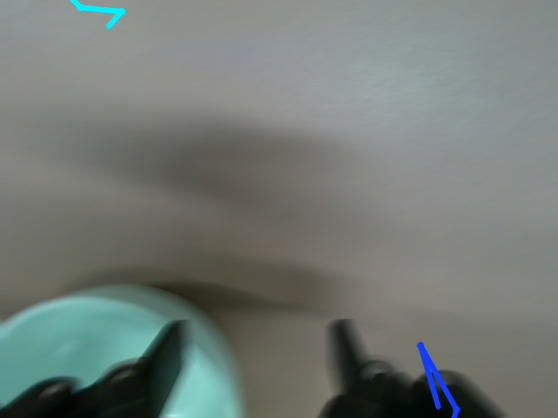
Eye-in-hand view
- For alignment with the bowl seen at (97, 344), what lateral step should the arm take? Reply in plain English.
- Roughly 3.9 inches to the left for the bowl seen at (97, 344).
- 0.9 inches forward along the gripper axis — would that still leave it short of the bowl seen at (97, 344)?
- yes
